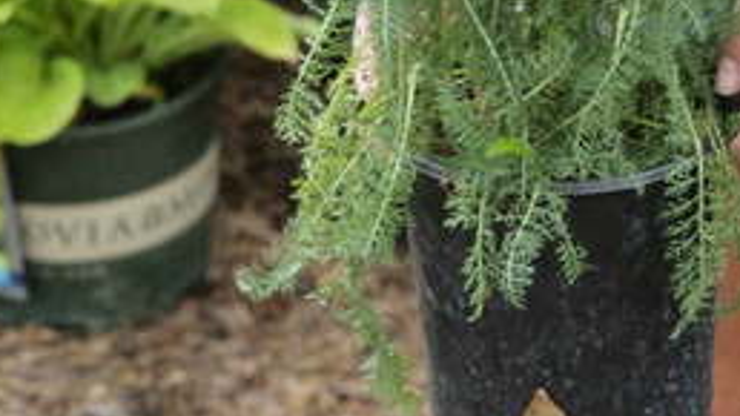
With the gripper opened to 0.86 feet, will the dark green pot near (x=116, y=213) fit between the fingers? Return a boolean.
true
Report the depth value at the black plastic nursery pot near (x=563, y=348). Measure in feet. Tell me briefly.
4.6 feet.
